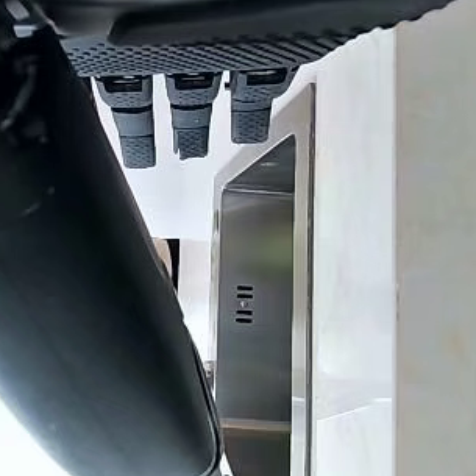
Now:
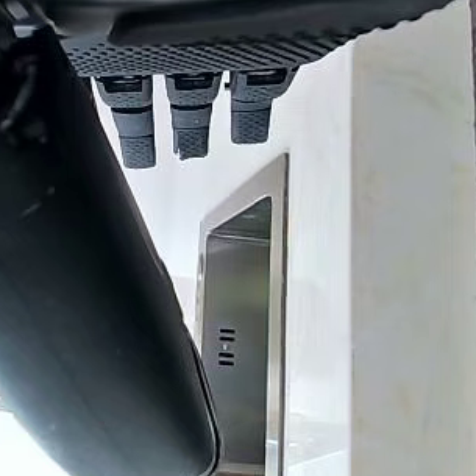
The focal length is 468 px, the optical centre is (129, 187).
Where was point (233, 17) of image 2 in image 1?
on the gripper
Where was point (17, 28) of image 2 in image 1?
on the gripper
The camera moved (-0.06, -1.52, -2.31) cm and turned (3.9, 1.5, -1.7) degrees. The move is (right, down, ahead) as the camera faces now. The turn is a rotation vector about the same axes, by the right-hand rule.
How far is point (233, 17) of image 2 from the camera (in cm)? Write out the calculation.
In image 1: it moves with the camera, so can't triangulate
Estimated depth: about 5.9 cm
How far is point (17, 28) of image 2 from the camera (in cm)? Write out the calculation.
In image 1: it moves with the camera, so can't triangulate
Estimated depth: about 5.9 cm
